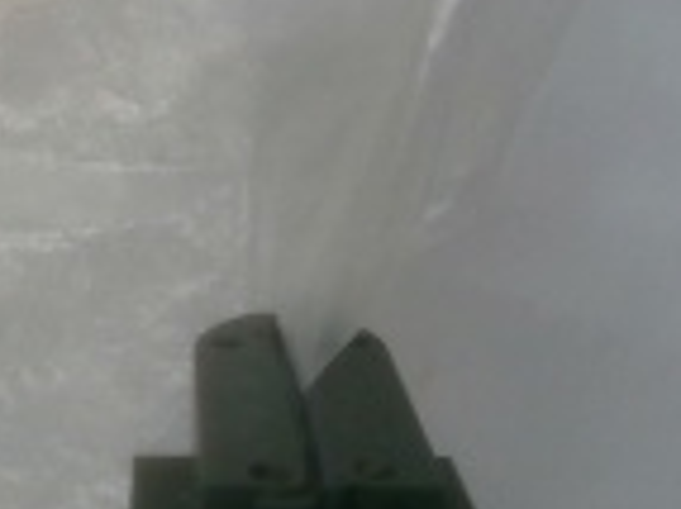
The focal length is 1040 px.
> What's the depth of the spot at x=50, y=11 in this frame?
167 millimetres.
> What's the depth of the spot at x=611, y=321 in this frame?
149 millimetres.
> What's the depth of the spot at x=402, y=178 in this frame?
148 millimetres.
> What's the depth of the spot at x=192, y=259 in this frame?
147 millimetres.
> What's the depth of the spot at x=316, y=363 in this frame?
99 millimetres.
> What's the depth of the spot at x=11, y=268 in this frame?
149 millimetres.
